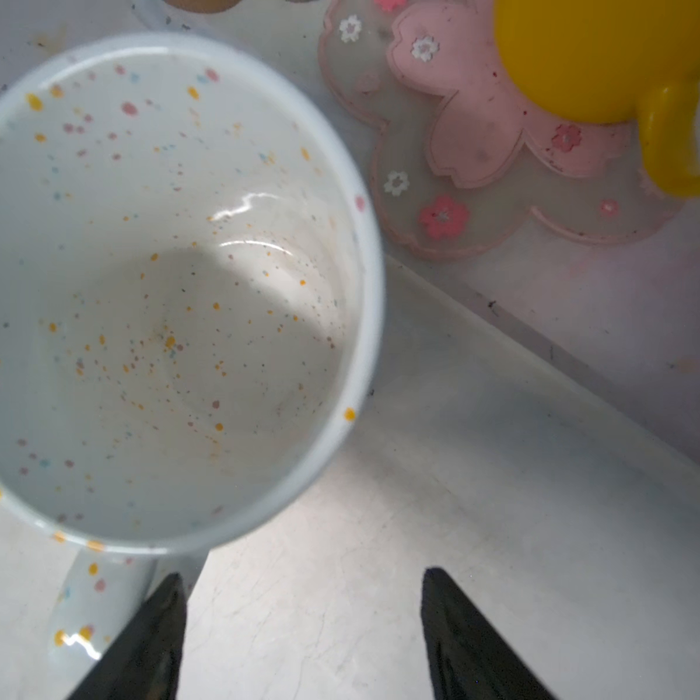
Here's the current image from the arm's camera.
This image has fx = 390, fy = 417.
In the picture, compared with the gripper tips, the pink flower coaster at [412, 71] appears higher.
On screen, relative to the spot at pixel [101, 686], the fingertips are higher.
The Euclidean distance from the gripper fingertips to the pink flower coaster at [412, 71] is 0.183 meters.
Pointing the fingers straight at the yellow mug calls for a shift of 0.092 meters to the right and 0.111 meters up.
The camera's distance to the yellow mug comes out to 0.117 meters.
